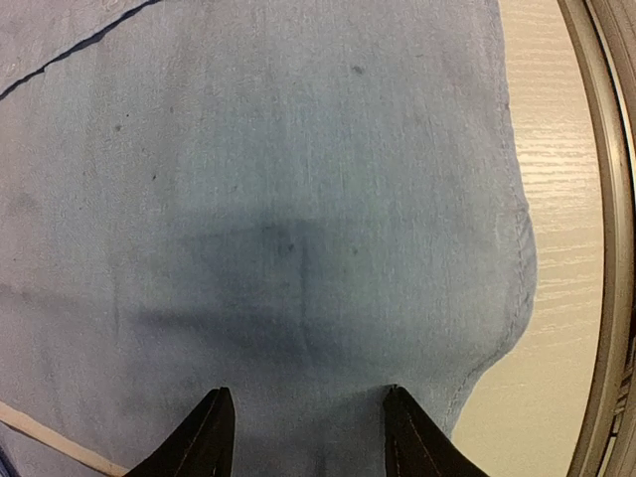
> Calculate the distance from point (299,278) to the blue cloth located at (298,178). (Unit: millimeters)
About 28 millimeters
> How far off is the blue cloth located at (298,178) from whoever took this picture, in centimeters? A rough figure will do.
About 9 centimeters
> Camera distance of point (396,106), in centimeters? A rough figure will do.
About 9 centimeters
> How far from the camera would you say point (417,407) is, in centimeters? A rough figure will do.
About 8 centimeters
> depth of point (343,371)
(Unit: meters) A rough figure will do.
About 0.09 meters
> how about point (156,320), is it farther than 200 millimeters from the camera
No
